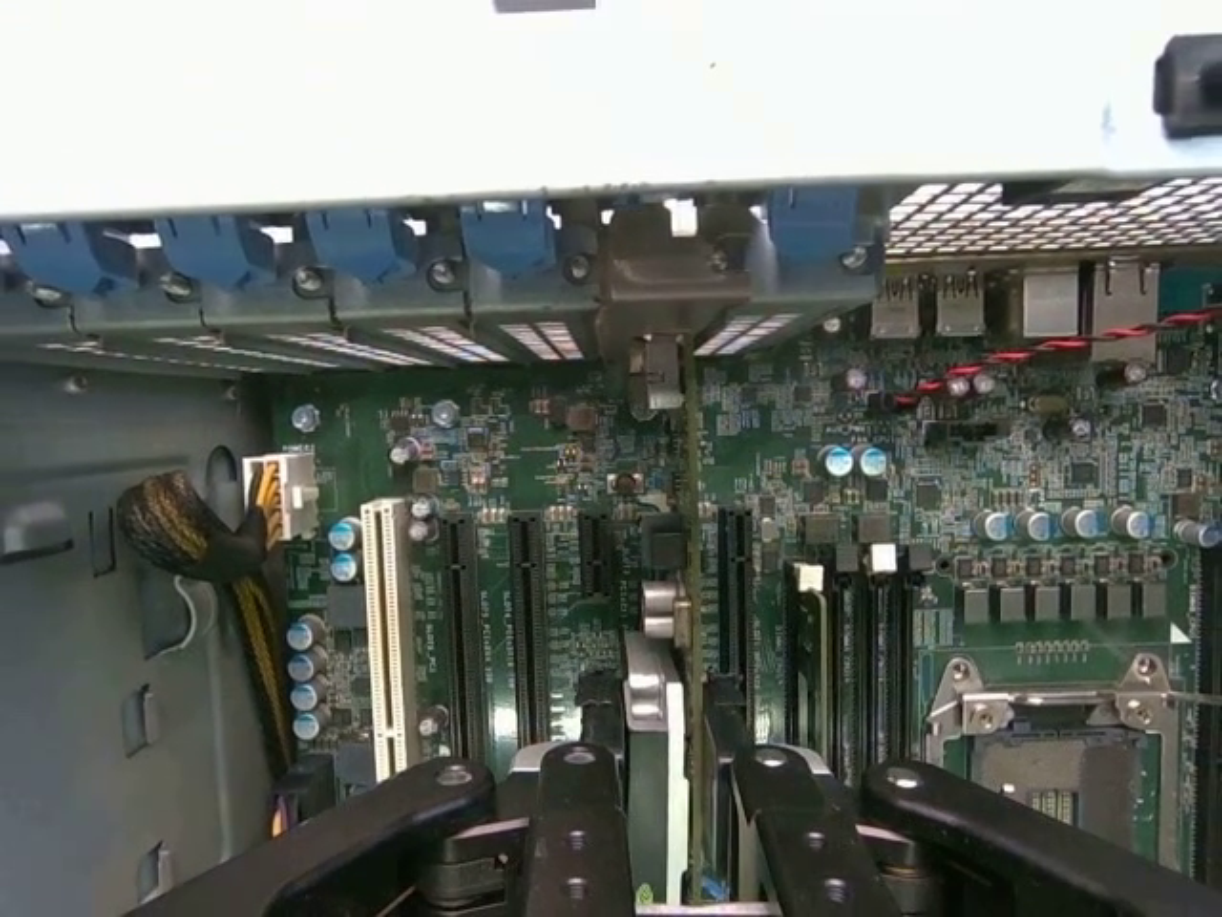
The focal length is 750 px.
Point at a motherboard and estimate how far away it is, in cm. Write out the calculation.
Pixel: (951, 577)
Edges: (287, 555), (1201, 597)
Apparent span = √((1201 − 287)² + (597 − 555)²) = 915 px
Real span ≈ 27.4 cm
Distance from the camera = focal length × real span / apparent span = 750 × 27.4 / 915 = 22.5 cm
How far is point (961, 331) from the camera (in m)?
0.20
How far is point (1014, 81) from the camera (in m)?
0.07
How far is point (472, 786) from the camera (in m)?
0.10
